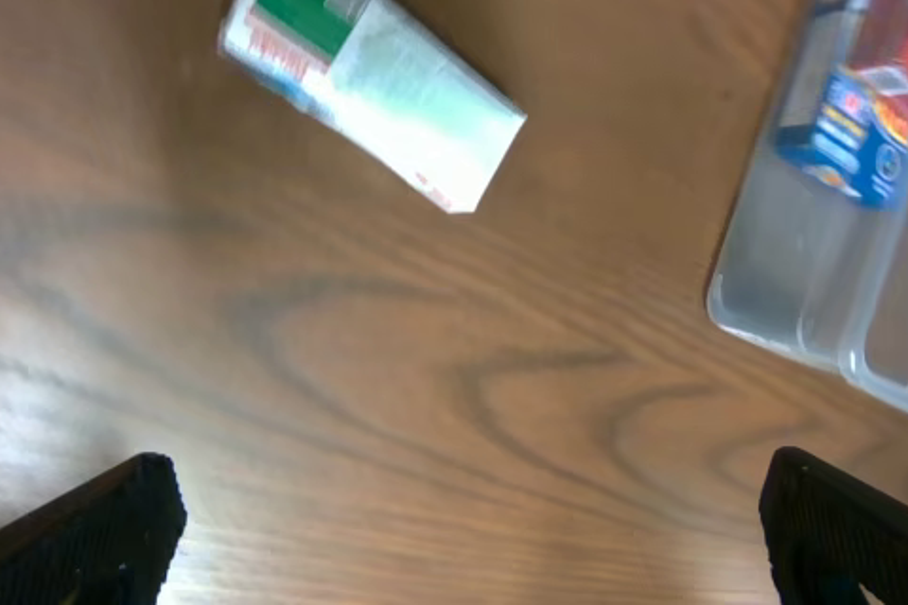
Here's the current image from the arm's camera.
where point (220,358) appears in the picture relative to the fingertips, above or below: above
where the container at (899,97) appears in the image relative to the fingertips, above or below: above
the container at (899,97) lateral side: right
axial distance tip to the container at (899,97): 28.6 cm
